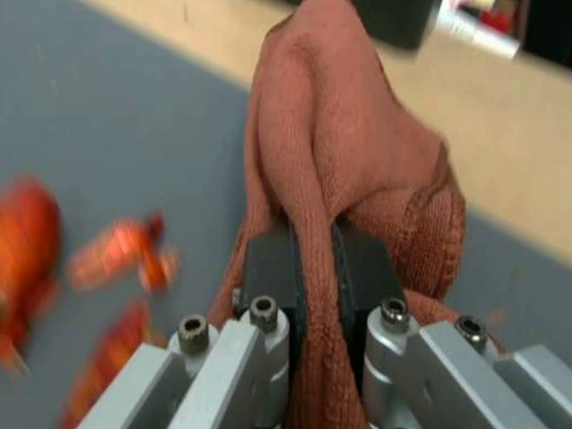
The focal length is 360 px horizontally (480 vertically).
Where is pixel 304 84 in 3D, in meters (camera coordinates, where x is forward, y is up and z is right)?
(0.138, 0.037, 0.007)

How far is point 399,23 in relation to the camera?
0.35 meters

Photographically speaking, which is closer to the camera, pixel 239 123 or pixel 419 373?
pixel 419 373

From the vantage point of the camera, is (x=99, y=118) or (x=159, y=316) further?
(x=99, y=118)

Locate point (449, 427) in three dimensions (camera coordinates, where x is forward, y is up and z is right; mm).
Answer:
(70, -31, 32)

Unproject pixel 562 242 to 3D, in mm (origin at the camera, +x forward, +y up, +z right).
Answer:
(244, -14, 186)

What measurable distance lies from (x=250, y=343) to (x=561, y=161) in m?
0.34

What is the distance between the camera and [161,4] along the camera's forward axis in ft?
1.36

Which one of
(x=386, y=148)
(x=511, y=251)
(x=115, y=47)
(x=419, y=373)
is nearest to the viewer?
(x=419, y=373)

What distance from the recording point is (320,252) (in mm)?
107

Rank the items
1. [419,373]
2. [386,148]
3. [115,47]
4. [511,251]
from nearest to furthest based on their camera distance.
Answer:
[419,373] < [386,148] < [511,251] < [115,47]

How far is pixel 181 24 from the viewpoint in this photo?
38.6 centimetres

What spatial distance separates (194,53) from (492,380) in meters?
0.34

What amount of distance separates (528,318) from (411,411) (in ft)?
0.53

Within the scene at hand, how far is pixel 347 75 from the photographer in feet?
0.46

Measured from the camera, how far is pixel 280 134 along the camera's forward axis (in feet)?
0.41

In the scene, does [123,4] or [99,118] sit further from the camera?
[123,4]

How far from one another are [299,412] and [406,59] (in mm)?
368

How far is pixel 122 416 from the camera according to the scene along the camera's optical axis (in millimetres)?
65

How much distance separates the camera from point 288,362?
0.09m

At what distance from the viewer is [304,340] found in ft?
0.31

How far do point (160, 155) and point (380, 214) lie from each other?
0.546 ft
